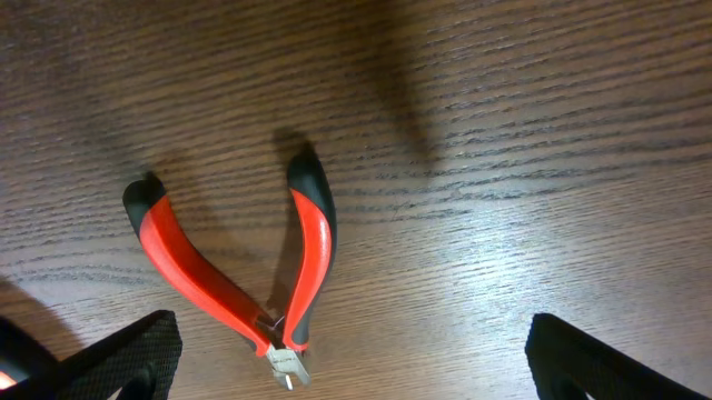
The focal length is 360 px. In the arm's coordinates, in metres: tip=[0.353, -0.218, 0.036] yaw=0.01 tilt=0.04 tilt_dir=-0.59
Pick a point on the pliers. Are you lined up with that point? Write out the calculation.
Pliers: at (186, 270)
Going straight down, the gripper lands at: (349, 238)
Offset right in the image ≈ -0.058 m
Offset up in the image ≈ -0.006 m
Image right, in the arm's axes = (cos(yaw), sin(yaw)) = (cos(0.01), sin(0.01)) = (1.000, 0.010)
Image up, in the arm's axes = (-sin(yaw), cos(yaw)) = (-0.010, 1.000)
Move = offset right × image right + offset up × image up = -0.058 × (1.000, 0.010) + (-0.006) × (-0.010, 1.000) = (-0.058, -0.007) m
New position = tip + move = (0.353, -0.218) + (-0.058, -0.007) = (0.295, -0.225) m
Length of the move = √((-0.058)² + (-0.007)²) = 0.058 m
Lined up (within 0.02 m)? 0.058 ≥ 0.02, so no
